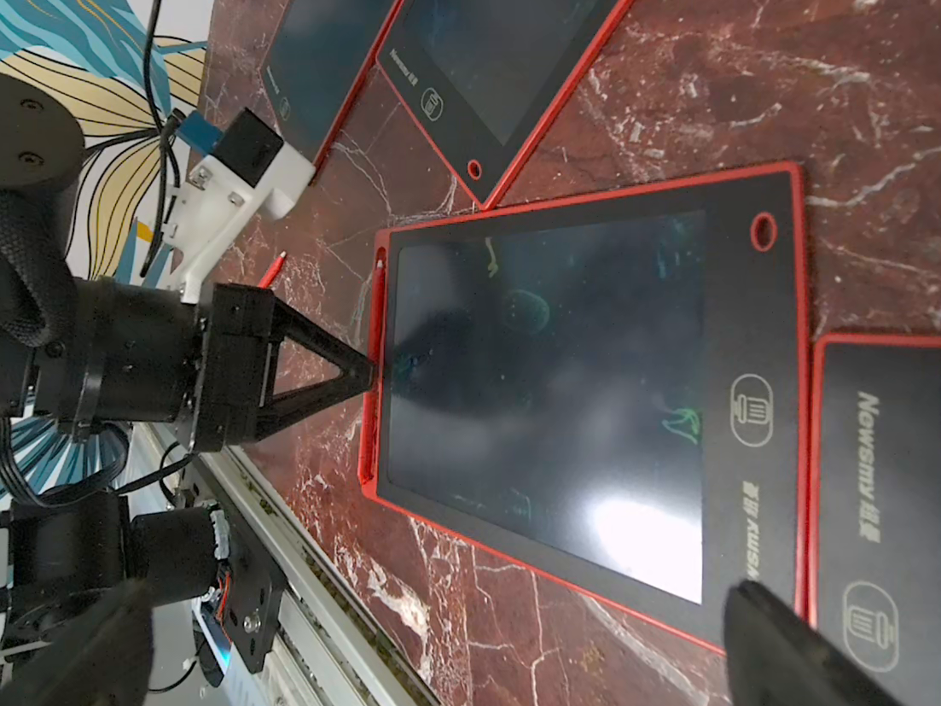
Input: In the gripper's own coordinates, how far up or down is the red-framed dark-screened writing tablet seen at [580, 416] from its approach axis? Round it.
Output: 2 in down
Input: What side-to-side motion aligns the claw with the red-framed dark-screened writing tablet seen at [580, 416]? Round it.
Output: 2 in to the right
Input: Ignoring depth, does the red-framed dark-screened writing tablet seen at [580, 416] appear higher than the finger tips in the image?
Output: yes
